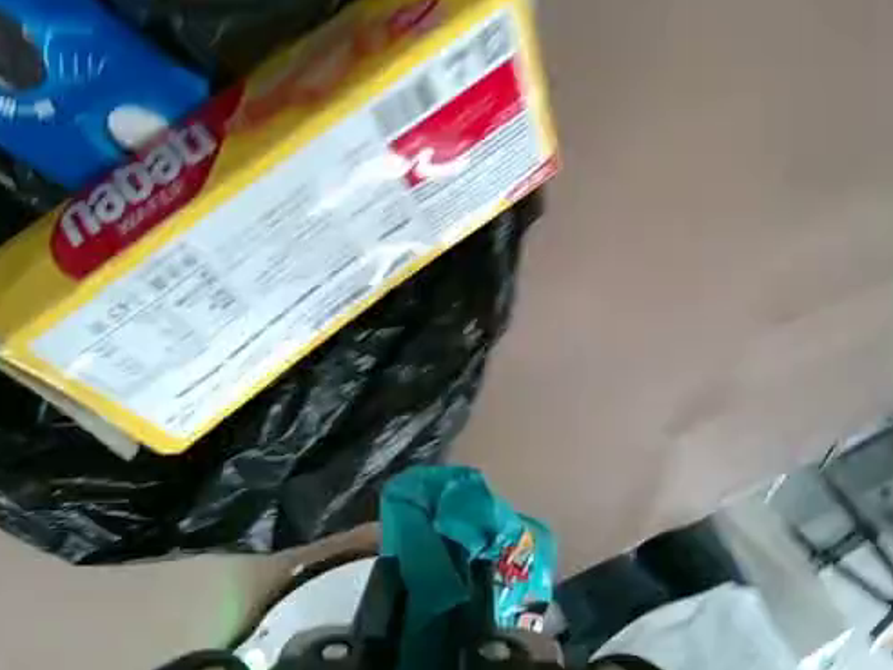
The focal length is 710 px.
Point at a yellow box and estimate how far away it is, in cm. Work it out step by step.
Location: (264, 238)
Edge pixels: (34, 389), (535, 34)
Size in the image = sqrt((535 - 34)^2 + (389 - 34)^2) = 614 px
Physical size: about 20.4 cm
Distance = focal length * physical size / size in the image = 710 * 20.4 / 614 = 23.6 cm
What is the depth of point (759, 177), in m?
0.494
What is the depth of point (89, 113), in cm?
21.2
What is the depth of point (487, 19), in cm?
22.2
